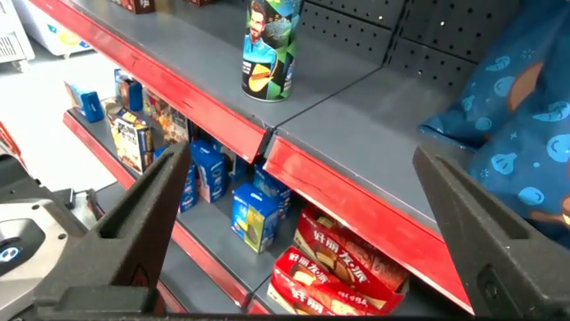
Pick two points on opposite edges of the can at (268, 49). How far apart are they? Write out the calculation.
Physical size ≈ 6.1 cm
Endpoints: (243, 47), (295, 52)
Apparent size = √((295 − 243)² + (52 − 47)²) = 52 px
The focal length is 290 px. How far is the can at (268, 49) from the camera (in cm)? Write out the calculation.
Distance = focal length × physical size ÷ apparent size = 290 × 6.1 ÷ 52 = 34.0 cm
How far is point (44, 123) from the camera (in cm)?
140.7
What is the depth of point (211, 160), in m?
0.686
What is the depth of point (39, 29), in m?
1.805
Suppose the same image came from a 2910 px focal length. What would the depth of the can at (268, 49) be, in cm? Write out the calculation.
Distance = focal length × physical size ÷ apparent size = 2910 × 6.1 ÷ 52 = 341.4 cm
